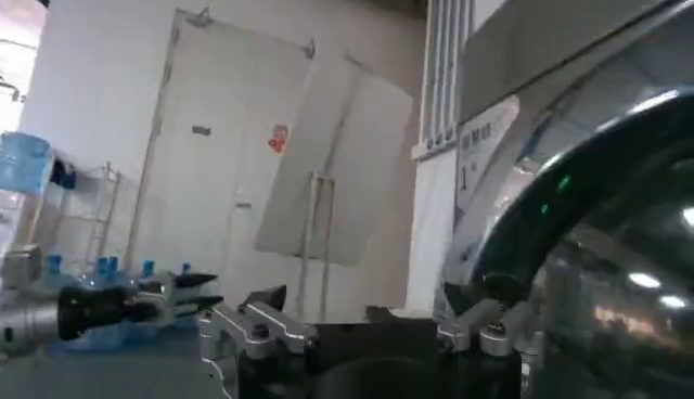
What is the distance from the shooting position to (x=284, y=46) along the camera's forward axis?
11.027ft

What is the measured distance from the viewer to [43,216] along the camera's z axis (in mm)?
2482

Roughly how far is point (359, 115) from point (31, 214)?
2.338 meters

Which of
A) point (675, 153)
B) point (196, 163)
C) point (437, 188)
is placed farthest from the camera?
point (196, 163)

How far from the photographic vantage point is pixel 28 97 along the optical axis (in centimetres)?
262.7

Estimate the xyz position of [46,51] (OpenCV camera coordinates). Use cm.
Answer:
(-232.4, -117.9, 270.7)

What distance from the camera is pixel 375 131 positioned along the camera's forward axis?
1.712 m

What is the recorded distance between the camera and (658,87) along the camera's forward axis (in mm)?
253

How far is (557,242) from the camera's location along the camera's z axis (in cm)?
35.7

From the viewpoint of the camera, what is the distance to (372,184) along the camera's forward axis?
5.783 feet

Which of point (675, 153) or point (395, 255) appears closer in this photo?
point (675, 153)

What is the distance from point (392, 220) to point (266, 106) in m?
1.522

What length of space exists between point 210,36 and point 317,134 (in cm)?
231.6

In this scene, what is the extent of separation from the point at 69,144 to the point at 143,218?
0.752 metres

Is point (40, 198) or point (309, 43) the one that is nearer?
point (40, 198)

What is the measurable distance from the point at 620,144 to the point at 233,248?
2.960 meters

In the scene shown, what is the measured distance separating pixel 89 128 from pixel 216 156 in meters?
0.937

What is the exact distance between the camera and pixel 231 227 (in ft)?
9.801

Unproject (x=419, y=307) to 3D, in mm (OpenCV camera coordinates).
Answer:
(397, 590, 2105)

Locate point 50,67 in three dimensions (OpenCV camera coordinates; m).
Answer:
(-2.286, -1.054, 2.699)

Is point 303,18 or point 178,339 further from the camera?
point 303,18

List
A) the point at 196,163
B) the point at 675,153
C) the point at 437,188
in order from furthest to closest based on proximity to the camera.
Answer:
the point at 196,163 > the point at 437,188 > the point at 675,153

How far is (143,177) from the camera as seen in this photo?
9.244 ft
